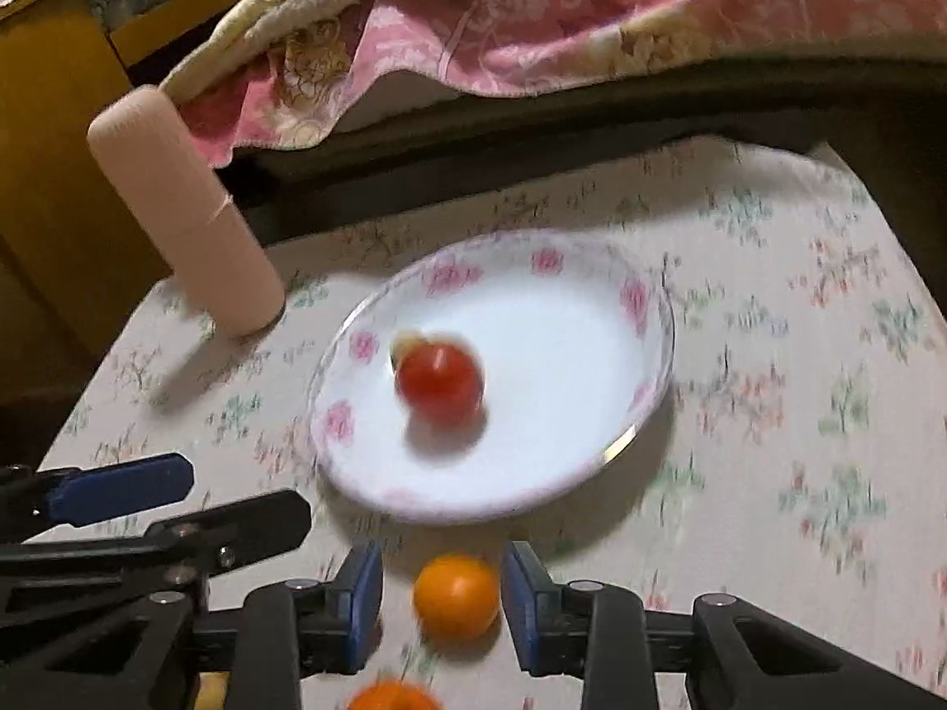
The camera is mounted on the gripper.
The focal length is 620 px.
If the gripper ignored the item closer to the image's top edge, which of the tall pink cylinder at (142, 147) or the red tomato at (440, 378) would it pick?
[1] the red tomato
[2] the tall pink cylinder
[1] the red tomato
Of the tall pink cylinder at (142, 147) or the red tomato at (440, 378), which would a right-moving sweep hit last?
[1] the tall pink cylinder
[2] the red tomato
[2] the red tomato
After applying np.flipud to the image, which would appear lower, the red tomato at (440, 378) or the tall pink cylinder at (142, 147)?
[1] the red tomato
[2] the tall pink cylinder
[2] the tall pink cylinder
If this photo is mirrored horizontally, which side of the red tomato at (440, 378) will the tall pink cylinder at (142, 147) be on, right or left?
[1] left
[2] right
[2] right
